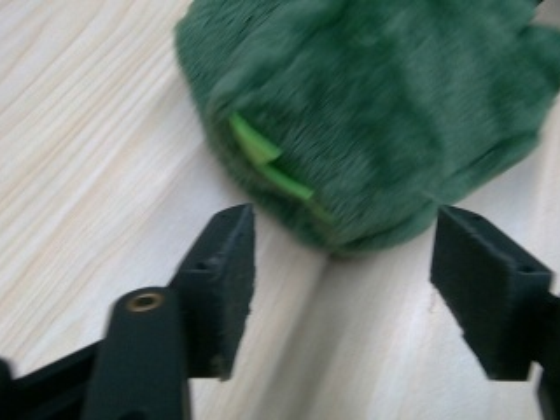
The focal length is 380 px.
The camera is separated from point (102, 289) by 154 mm.
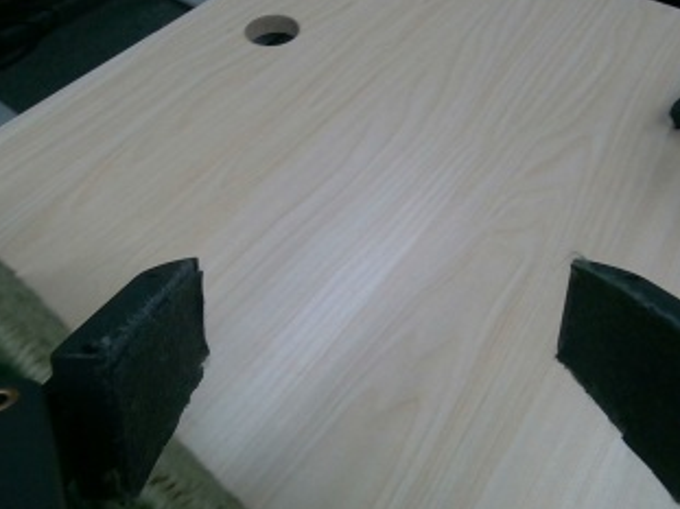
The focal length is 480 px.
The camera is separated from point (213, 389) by 249 mm.
